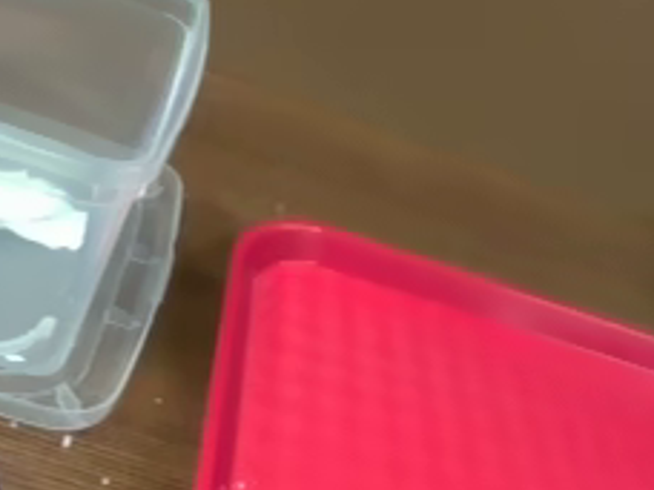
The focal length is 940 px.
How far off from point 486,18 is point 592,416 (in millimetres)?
276

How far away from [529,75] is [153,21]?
0.30m

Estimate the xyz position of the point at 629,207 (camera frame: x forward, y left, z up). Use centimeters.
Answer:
(67.5, -21.7, 2.7)

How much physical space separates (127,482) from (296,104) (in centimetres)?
34.6

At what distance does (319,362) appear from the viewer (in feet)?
1.31

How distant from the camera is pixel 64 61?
16.82 inches

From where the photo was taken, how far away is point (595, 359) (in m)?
0.48

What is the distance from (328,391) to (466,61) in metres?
0.30

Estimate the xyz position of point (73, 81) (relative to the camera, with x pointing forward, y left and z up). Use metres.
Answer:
(0.434, 0.120, 0.077)

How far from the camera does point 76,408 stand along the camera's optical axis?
0.32m

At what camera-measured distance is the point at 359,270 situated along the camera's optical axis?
0.46m

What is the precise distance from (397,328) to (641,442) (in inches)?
4.88

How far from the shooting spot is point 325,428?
1.205ft

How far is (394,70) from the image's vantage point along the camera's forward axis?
0.61m

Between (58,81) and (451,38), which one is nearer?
(58,81)

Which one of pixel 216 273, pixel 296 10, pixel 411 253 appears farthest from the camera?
pixel 296 10

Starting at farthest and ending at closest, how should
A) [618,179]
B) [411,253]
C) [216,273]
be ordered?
1. [618,179]
2. [411,253]
3. [216,273]

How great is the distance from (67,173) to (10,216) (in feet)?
0.41

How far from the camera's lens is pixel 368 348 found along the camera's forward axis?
16.51 inches

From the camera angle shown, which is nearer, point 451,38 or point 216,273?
point 216,273

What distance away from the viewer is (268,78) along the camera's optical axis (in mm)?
618

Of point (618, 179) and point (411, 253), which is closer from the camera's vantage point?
point (411, 253)

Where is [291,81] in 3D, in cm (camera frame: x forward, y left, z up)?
(62.0, 2.4, 11.0)
